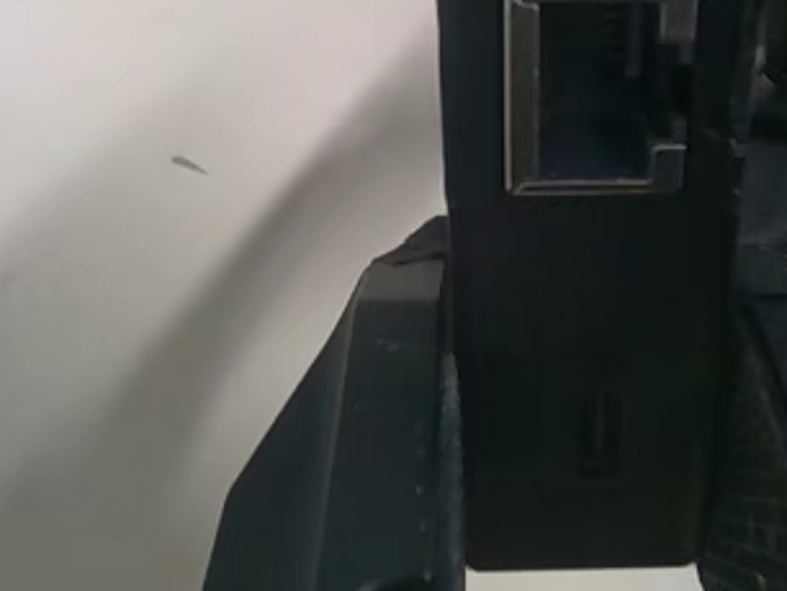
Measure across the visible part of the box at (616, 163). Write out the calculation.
True size ~ 2.1 cm
Edge pixels: (443, 163), (739, 163)
Apparent size = 739 - 443 = 296 px
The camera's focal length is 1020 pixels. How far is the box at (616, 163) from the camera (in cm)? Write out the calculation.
Distance from the camera = focal length * true size / apparent size = 1020 * 2.1 / 296 = 7.2 cm
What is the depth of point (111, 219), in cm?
20.6
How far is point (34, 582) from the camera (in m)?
0.151
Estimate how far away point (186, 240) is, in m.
0.215
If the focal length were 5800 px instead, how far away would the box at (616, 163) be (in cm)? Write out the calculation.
Distance from the camera = focal length * true size / apparent size = 5800 * 2.1 / 296 = 41.1 cm
